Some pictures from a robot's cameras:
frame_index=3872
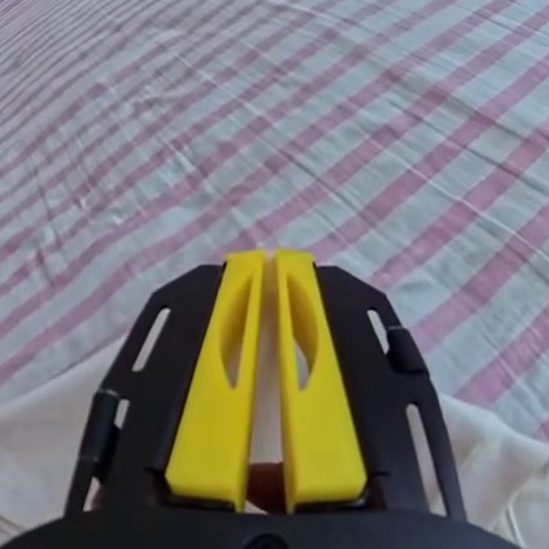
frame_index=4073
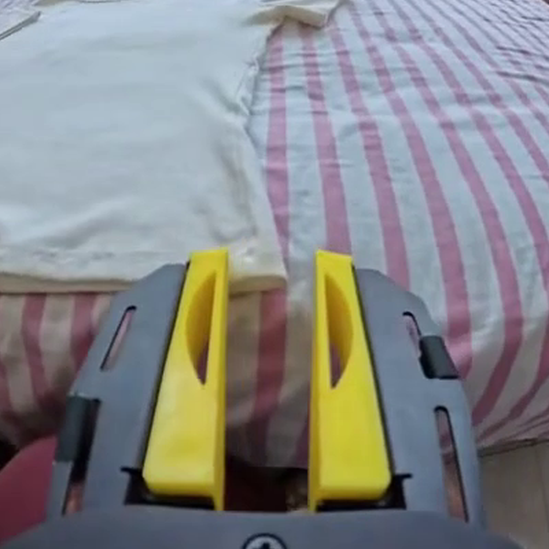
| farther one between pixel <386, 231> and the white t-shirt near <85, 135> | The white t-shirt near <85, 135> |
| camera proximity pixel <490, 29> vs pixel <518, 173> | Pixel <518, 173> |
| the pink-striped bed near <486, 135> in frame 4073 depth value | 0.350 m |
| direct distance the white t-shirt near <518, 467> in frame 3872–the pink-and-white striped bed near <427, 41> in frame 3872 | 0.332 m |
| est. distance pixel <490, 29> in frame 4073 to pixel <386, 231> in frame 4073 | 0.553 m |
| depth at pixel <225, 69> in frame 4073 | 0.418 m |
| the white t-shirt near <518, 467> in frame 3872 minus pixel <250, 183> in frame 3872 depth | -0.151 m |
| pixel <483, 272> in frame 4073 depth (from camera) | 0.266 m |
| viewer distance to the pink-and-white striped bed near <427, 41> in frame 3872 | 0.292 m |
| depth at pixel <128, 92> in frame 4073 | 0.393 m |
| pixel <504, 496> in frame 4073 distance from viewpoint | 0.766 m |
